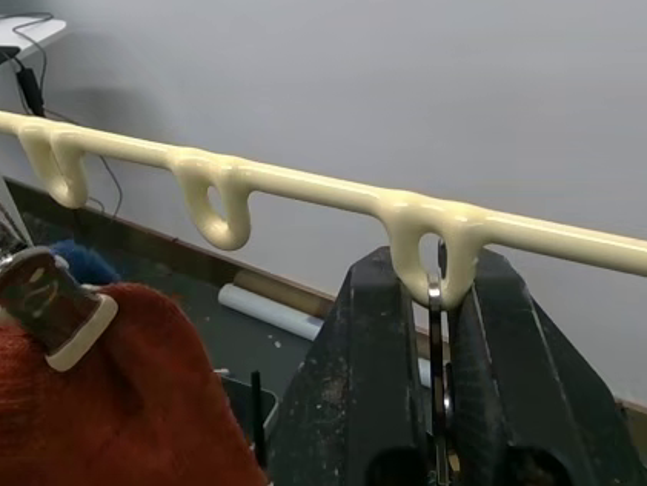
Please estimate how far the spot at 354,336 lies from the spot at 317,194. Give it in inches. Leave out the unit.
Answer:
1.0
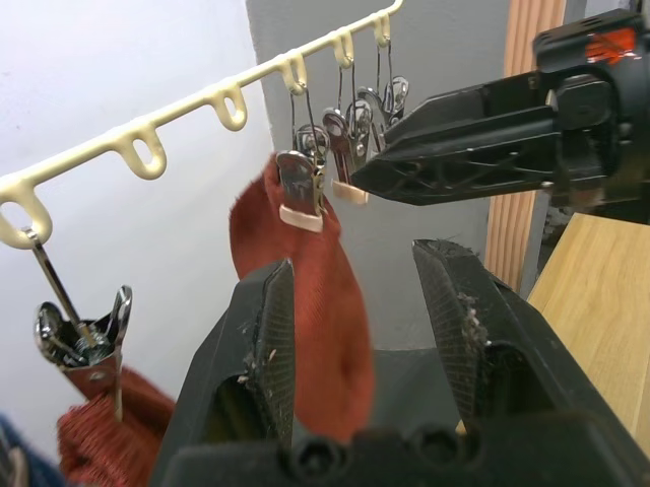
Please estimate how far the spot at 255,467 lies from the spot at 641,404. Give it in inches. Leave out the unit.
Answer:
14.9
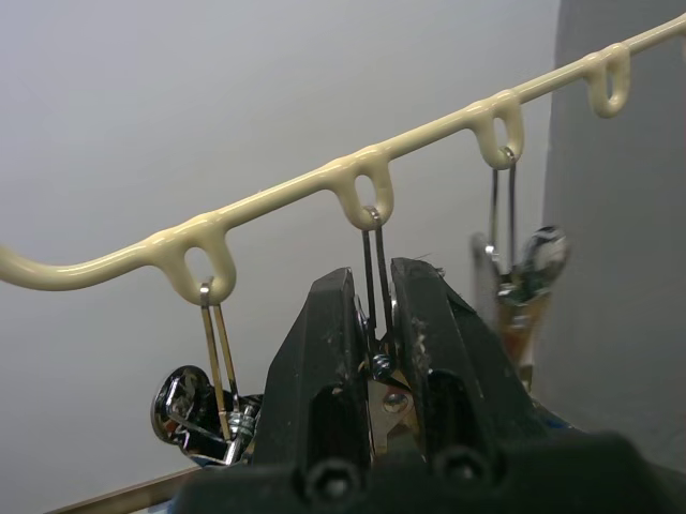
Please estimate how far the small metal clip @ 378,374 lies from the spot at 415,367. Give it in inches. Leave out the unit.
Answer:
0.8
